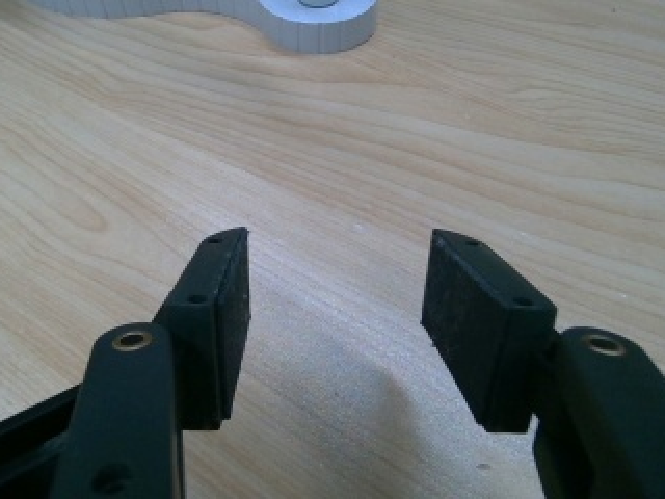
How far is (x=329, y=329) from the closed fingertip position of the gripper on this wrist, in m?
0.03

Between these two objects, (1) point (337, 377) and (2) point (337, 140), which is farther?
(2) point (337, 140)

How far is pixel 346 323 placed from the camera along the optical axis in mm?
133

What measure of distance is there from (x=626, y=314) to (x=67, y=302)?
16.7cm

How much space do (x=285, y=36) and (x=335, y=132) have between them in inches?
2.68

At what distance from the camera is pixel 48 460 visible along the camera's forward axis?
0.06 m

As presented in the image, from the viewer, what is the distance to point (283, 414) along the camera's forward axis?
11.6cm

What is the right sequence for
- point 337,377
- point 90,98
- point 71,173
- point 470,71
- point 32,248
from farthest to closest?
1. point 470,71
2. point 90,98
3. point 71,173
4. point 32,248
5. point 337,377

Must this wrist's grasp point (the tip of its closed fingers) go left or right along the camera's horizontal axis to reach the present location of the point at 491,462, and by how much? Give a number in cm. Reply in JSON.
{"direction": "right", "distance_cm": 3.8}

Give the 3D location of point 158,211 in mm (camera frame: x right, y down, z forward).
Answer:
(-61, -14, 155)

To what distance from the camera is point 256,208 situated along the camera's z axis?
0.517 feet

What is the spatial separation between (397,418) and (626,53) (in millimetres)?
216

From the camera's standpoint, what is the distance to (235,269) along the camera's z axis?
88 millimetres

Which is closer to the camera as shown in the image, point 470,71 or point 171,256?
point 171,256

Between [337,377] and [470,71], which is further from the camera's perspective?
[470,71]

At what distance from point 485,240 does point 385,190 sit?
38mm

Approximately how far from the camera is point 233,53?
21.6 centimetres

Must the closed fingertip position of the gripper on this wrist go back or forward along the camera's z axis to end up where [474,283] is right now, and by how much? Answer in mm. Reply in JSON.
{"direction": "back", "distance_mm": 30}

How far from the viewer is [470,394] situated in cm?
8.4

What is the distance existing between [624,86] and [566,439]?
0.654 ft

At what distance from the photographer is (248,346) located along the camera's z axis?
0.415 feet

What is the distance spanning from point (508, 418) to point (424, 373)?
0.05 meters

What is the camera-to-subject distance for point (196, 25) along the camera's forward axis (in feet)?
0.75

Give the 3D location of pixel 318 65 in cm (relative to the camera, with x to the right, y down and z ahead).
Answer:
(-0.7, -8.6, 21.2)

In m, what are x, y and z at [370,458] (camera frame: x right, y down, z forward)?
(0.009, 0.051, 0.111)

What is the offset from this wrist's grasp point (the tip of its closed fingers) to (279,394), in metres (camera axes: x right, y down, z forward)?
(-0.015, 0.032, 0.006)

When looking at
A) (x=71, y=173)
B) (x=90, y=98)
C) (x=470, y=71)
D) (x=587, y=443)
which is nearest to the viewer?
(x=587, y=443)
